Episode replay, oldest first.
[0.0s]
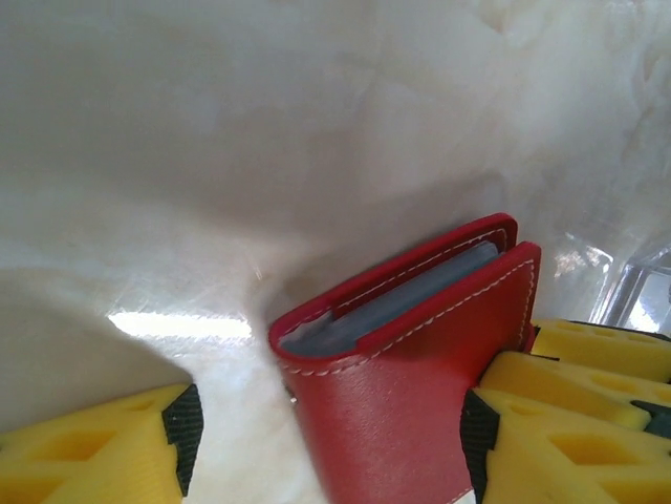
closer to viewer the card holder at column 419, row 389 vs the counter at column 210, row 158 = The counter.
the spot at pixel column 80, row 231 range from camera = 6.6 centimetres.
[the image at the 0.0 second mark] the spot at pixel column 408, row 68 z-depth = 8.7 centimetres.
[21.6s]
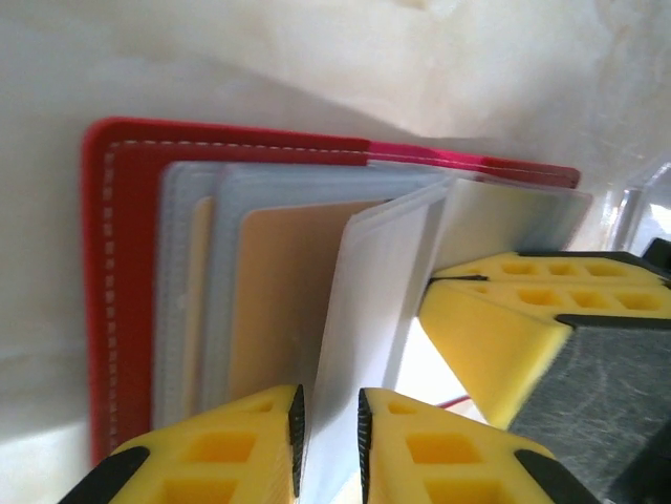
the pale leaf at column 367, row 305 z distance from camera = 9.9 centimetres.
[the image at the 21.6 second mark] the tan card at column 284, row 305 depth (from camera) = 8.8 centimetres.
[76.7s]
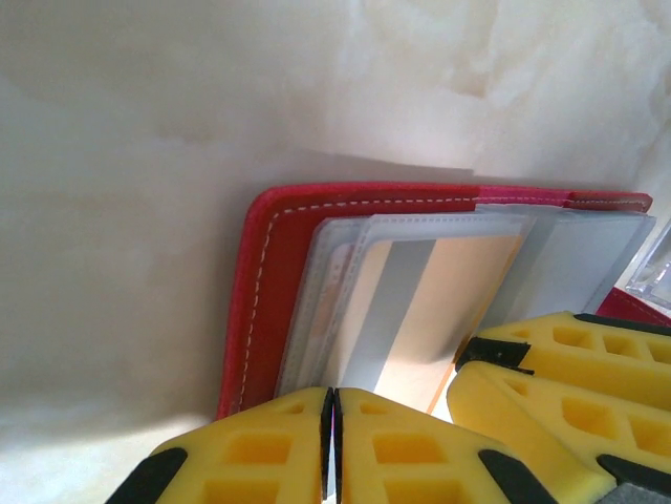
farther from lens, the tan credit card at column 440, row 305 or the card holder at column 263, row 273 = The tan credit card.
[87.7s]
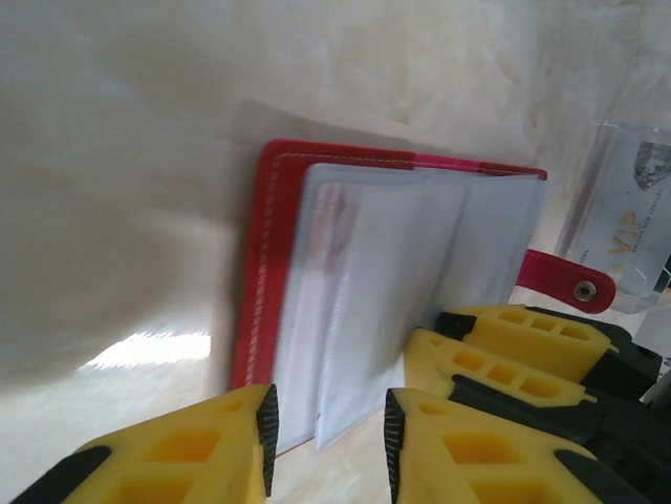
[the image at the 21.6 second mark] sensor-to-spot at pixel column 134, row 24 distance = 6.1 centimetres.
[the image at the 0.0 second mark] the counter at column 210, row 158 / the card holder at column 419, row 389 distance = 7.5 centimetres.
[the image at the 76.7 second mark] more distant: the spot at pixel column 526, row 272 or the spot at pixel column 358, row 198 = The spot at pixel column 526, row 272.
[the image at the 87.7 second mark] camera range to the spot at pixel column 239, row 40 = 8.8 centimetres.
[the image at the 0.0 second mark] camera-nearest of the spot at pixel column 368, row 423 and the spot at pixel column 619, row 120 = The spot at pixel column 368, row 423.
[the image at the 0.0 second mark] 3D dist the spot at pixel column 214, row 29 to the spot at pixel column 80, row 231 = 3.8 centimetres.
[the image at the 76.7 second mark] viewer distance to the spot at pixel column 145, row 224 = 6.1 centimetres.
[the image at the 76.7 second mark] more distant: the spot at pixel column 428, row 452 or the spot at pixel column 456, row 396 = The spot at pixel column 456, row 396.
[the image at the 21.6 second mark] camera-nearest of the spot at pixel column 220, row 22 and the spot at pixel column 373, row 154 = The spot at pixel column 220, row 22.
